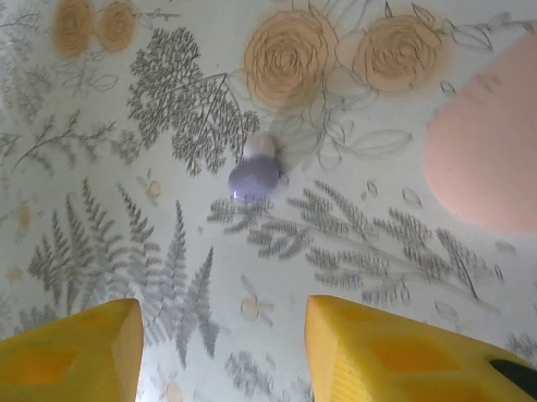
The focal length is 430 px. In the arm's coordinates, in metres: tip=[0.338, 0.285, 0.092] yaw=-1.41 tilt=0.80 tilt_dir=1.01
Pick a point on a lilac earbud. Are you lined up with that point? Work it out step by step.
Lilac earbud: at (253, 179)
Spot straight below the gripper: (351, 262)
Gap right in the image ≈ -0.031 m
Gap up in the image ≈ 0.031 m
Image right, in the arm's axes = (cos(yaw), sin(yaw)) = (cos(-1.41), sin(-1.41)) = (0.160, -0.987)
Image up, in the arm's axes = (-sin(yaw), cos(yaw)) = (0.987, 0.160)
Move = gap right · image right + gap up · image up = -0.031 · (0.160, -0.987) + 0.031 · (0.987, 0.160) = (0.026, 0.036) m
Goal = tip + move = (0.338, 0.285) + (0.026, 0.036) = (0.364, 0.321) m
Length of the move = √(0.026² + 0.036²) = 0.044 m
Lined up (within 0.02 m)? 0.044 ≥ 0.02, so no
